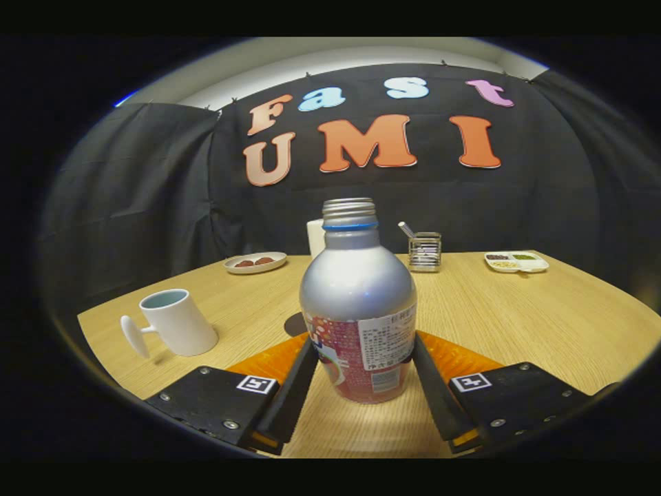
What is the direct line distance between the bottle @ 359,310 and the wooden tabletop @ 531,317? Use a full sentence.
distance from the bottle @ 359,310 to the wooden tabletop @ 531,317 is roughly 0.226 m

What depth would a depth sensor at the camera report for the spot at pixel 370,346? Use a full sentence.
The depth of the spot at pixel 370,346 is 0.098 m.

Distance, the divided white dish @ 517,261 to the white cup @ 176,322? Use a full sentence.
A string stretched from the divided white dish @ 517,261 to the white cup @ 176,322 would measure 0.538 m.

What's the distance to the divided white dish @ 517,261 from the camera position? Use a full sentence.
The range from the camera to the divided white dish @ 517,261 is 0.355 m.

